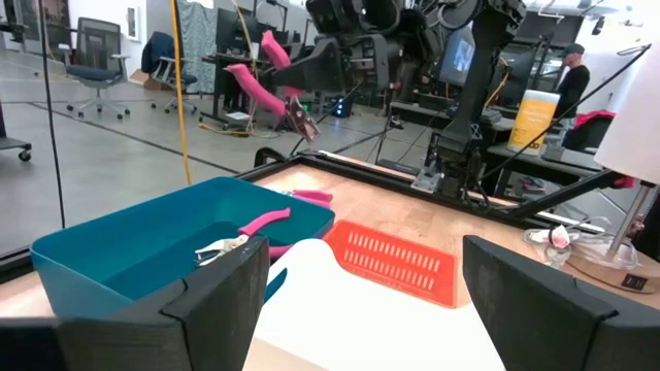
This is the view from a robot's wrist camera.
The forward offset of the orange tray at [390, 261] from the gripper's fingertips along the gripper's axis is 28.7 cm.
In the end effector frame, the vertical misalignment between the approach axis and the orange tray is 18.6 cm down.
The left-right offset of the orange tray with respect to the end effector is 6.5 cm right.
